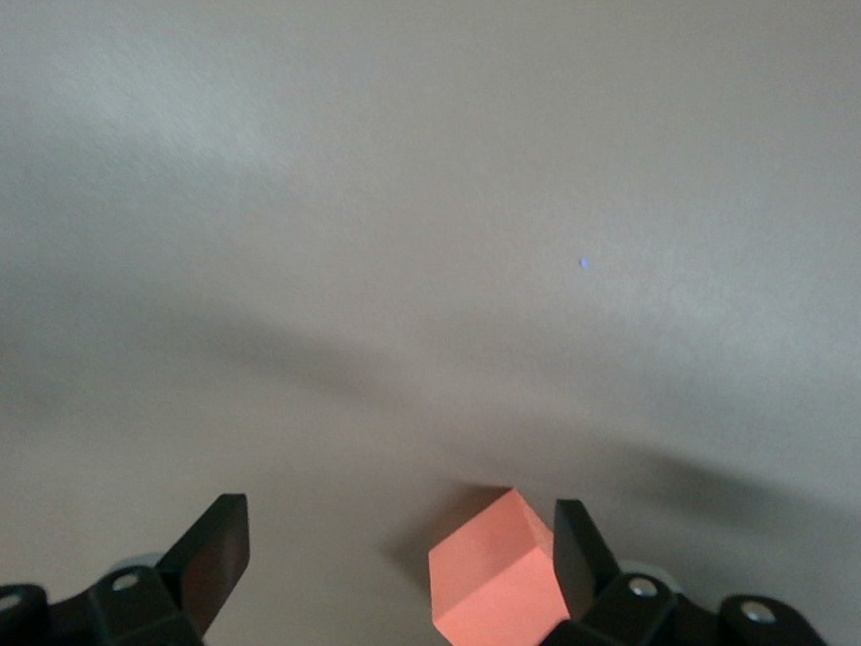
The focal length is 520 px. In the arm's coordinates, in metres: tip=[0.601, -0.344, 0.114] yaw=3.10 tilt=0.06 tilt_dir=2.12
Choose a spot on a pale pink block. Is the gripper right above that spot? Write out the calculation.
Pale pink block: at (494, 588)
Where the gripper would land: (408, 413)
Gap right in the image ≈ 0.038 m
Gap up in the image ≈ -0.066 m
Image right, in the arm's axes = (cos(yaw), sin(yaw)) = (cos(3.10), sin(3.10)) = (-0.999, 0.042)
Image up, in the arm's axes = (-sin(yaw), cos(yaw)) = (-0.042, -0.999)
Move = gap right · image right + gap up · image up = 0.038 · (-0.999, 0.042) + (-0.066) · (-0.042, -0.999) = (-0.035, 0.068) m
Goal = tip + move = (0.601, -0.344) + (-0.035, 0.068) = (0.566, -0.276) m
Distance to move = √((-0.035)² + 0.068²) = 0.076 m
Lined up (within 0.02 m)? 0.076 ≥ 0.02, so no
